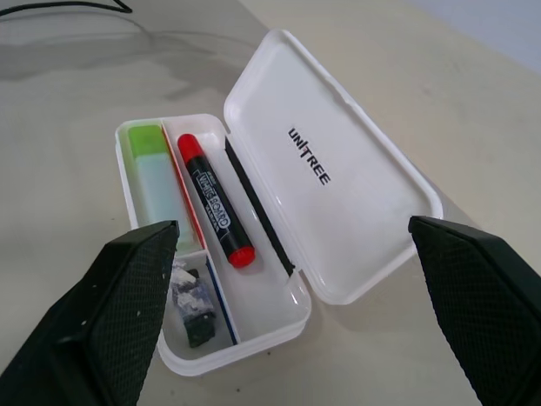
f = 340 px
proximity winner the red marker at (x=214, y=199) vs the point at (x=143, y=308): the point at (x=143, y=308)
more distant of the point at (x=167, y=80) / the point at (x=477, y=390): the point at (x=167, y=80)
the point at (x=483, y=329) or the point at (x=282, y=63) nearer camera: the point at (x=483, y=329)
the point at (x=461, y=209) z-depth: 29.4 cm
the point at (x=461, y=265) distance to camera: 7.7 cm
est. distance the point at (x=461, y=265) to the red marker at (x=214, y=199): 17.7 cm
